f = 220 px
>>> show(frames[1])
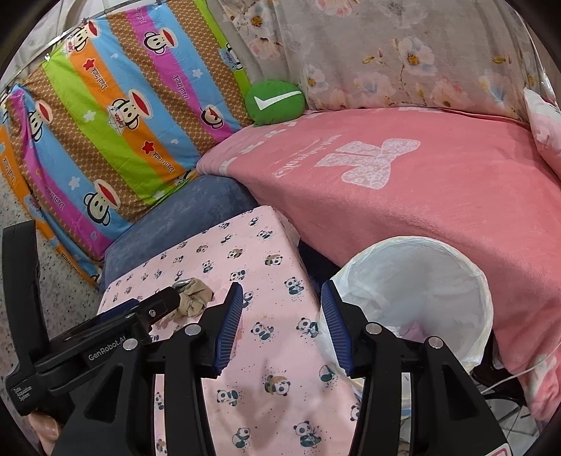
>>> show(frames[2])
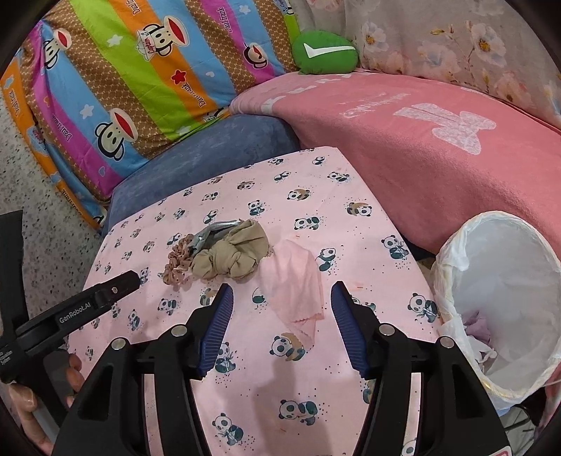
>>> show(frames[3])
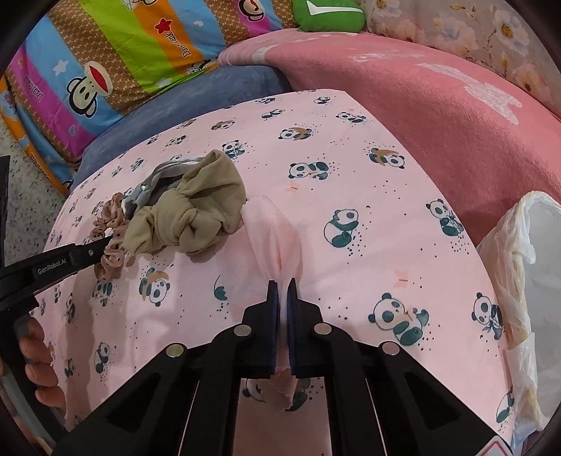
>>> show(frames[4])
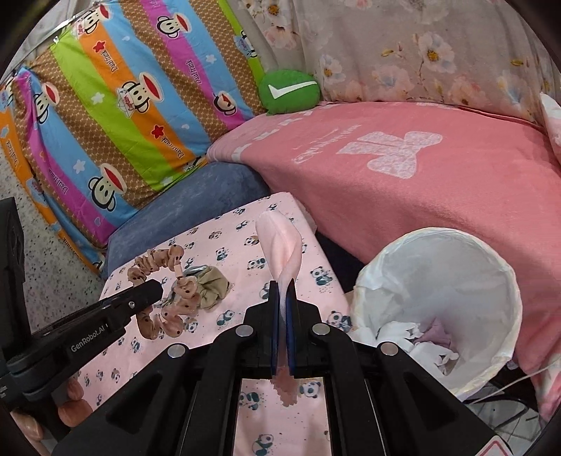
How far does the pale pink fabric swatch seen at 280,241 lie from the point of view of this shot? roughly 13.5 cm
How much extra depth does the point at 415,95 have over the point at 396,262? roughly 35.9 cm
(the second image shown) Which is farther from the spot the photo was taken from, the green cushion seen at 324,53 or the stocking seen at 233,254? the green cushion
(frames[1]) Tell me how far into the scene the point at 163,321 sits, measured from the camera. roughly 37.5 cm
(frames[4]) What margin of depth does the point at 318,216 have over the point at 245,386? roughly 37.4 cm
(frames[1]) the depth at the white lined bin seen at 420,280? roughly 33.3 cm
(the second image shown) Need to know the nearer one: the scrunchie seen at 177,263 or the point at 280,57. the scrunchie seen at 177,263
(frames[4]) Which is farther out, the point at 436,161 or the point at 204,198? the point at 204,198
